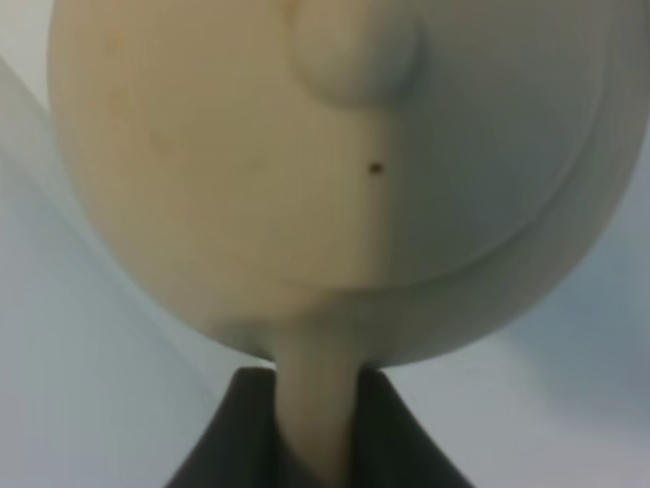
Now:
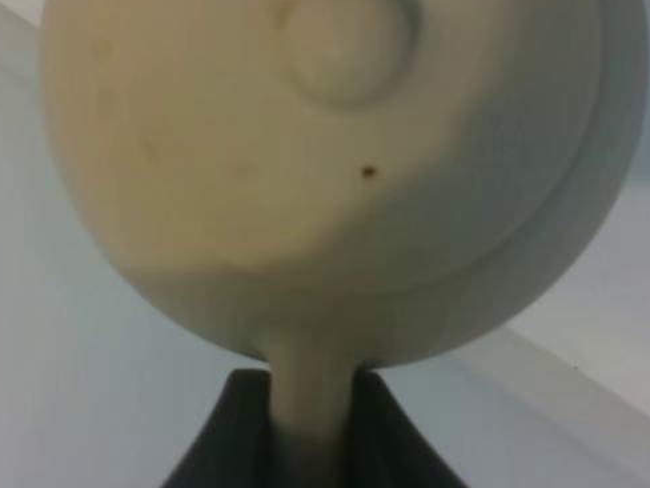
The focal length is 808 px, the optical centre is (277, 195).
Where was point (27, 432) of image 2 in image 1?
out of view
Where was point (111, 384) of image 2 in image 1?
out of view
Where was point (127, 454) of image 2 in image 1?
out of view
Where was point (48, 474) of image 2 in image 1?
out of view
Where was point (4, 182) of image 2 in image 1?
out of view
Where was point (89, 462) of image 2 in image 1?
out of view
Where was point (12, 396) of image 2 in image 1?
out of view
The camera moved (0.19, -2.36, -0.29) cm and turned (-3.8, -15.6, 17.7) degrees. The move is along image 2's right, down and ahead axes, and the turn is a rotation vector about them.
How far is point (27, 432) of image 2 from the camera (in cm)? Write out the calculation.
In image 1: out of view, so can't triangulate
Depth ~ 32.9 cm
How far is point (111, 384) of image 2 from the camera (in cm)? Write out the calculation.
In image 1: out of view, so can't triangulate
Depth ~ 33.1 cm
